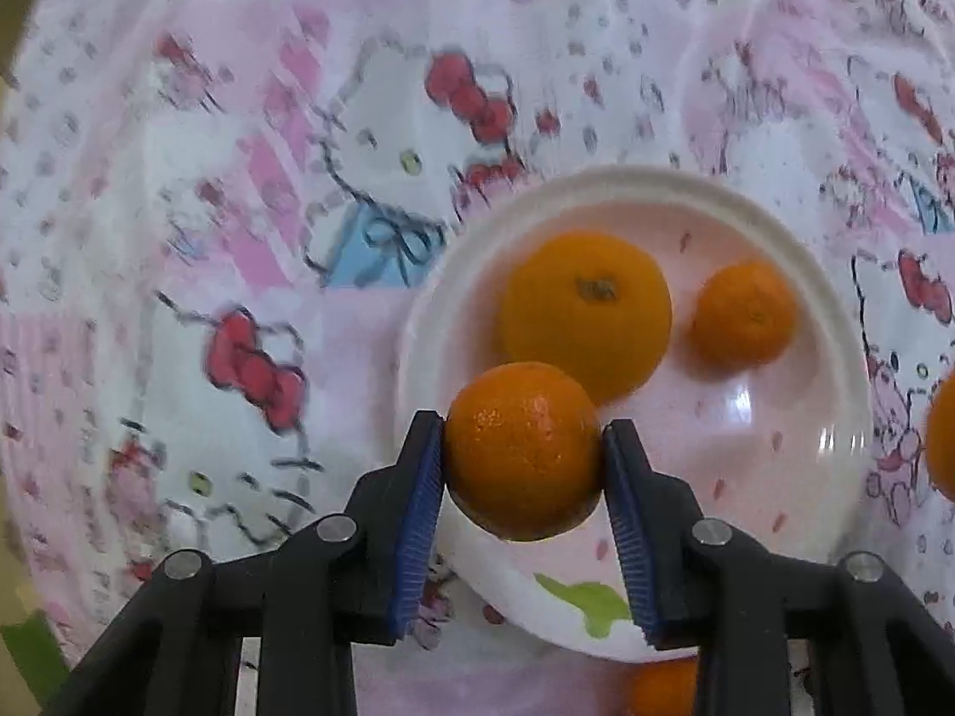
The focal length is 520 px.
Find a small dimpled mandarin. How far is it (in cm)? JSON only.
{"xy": [524, 450], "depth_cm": 10.4}
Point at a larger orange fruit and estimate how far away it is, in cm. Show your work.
Location: (585, 312)
Endpoints: (508, 272), (666, 351)
Span in pixels = √((666 − 508)² + (351 − 272)²) = 177 px
Real span ≈ 6.1 cm
Depth = focal length × real span ÷ span in pixels = 520 × 6.1 ÷ 177 = 17.9 cm
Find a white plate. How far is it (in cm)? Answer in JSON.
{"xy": [847, 350], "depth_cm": 20.5}
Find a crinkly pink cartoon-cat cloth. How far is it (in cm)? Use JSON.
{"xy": [264, 138], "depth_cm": 20.5}
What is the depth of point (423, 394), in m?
0.177
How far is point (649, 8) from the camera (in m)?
0.268
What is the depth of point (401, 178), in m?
0.216
